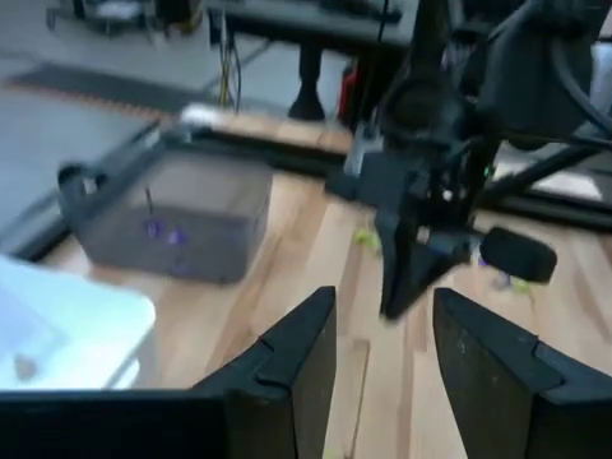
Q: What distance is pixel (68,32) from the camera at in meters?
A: 3.82
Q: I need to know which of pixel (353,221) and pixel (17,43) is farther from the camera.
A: pixel (17,43)
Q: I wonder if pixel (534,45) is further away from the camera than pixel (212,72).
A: no
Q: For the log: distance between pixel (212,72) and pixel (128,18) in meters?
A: 1.16
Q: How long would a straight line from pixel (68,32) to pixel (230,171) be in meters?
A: 4.12
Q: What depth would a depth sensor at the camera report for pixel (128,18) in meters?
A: 3.87
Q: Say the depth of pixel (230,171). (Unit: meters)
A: 0.58
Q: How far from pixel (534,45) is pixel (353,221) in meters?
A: 0.37
